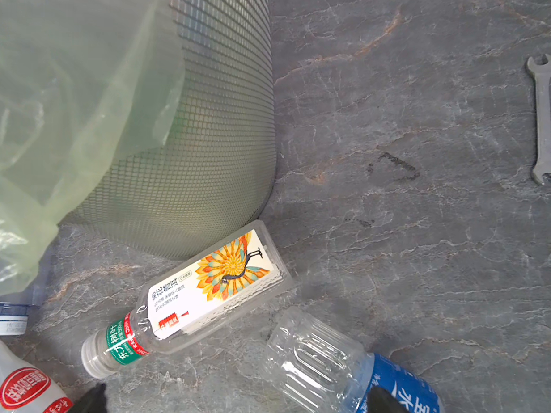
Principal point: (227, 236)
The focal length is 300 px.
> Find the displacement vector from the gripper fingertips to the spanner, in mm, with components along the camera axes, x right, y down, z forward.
(313, -206, 212)
